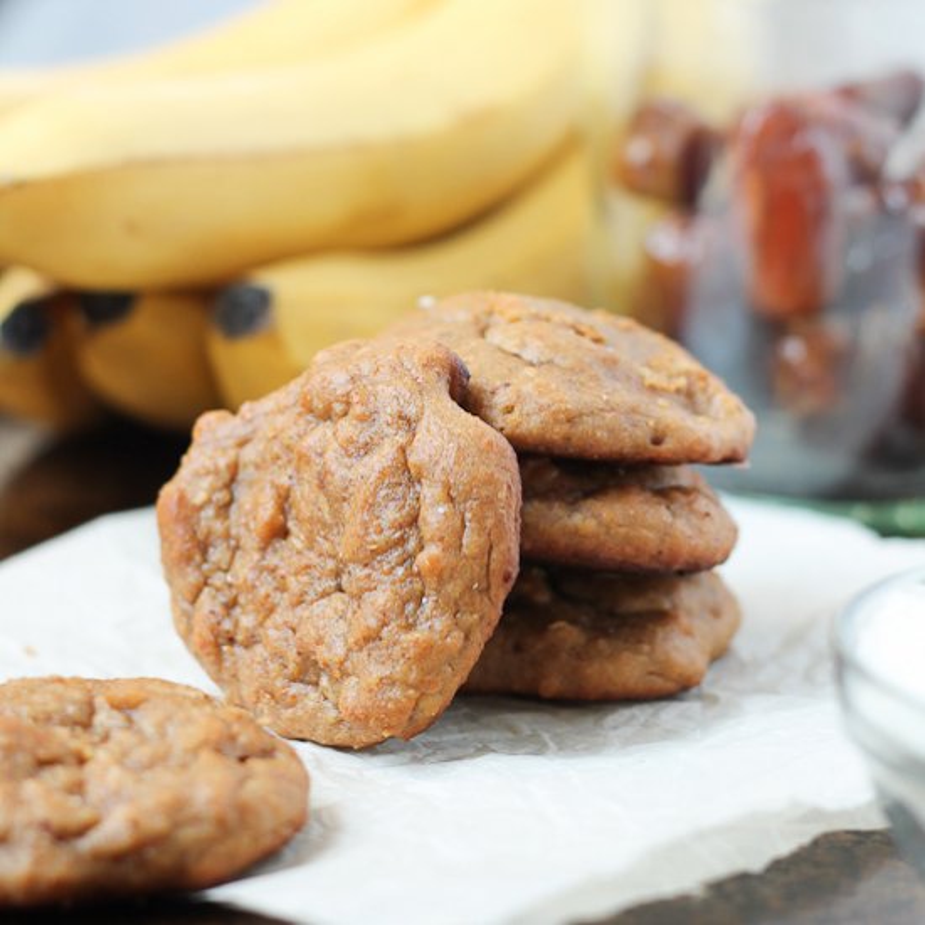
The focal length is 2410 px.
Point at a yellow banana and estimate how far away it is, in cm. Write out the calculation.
Position in the image: (434, 266)
Edges: (226, 303), (589, 216)
Apparent size = √((589 - 226)² + (303 - 216)²) = 373 px
True size ≈ 8.9 cm
Depth = focal length · true size / apparent size = 2410 · 8.9 / 373 = 57.5 cm
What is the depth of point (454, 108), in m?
0.556
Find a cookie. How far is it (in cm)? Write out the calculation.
Position in the image: (343, 544)
Edges: (283, 732), (407, 345)
Apparent size = √((407 - 283)² + (732 - 345)²) = 406 px
True size ≈ 6.1 cm
Depth = focal length · true size / apparent size = 2410 · 6.1 / 406 = 36.2 cm
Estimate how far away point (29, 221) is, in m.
0.497
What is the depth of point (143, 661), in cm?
40.2
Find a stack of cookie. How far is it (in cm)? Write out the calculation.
Position in the image: (436, 530)
Edges: (174, 586), (744, 454)
Apparent size = √((744 - 174)² + (586 - 454)²) = 585 px
True size ≈ 8.9 cm
Depth = focal length · true size / apparent size = 2410 · 8.9 / 585 = 36.7 cm
